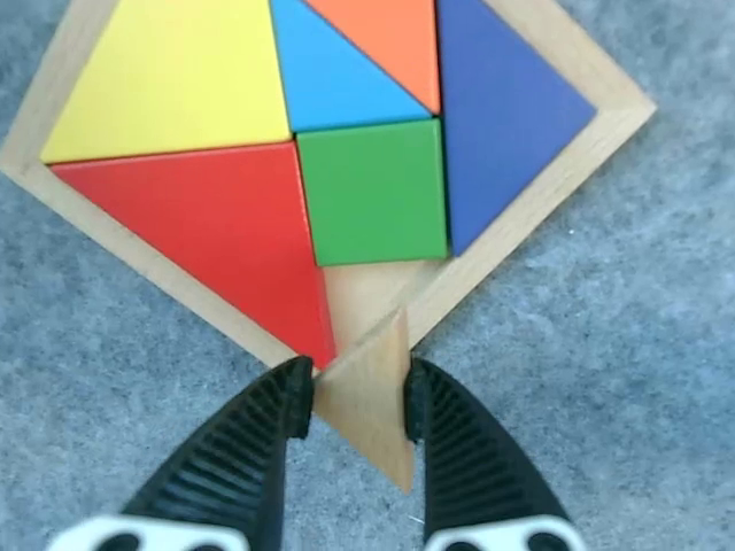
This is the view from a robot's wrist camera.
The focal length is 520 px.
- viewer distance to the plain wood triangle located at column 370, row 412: 12 centimetres
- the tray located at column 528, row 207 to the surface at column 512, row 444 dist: 6 centimetres
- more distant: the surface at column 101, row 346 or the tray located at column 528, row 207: The surface at column 101, row 346
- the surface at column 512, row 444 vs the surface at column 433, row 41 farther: The surface at column 433, row 41
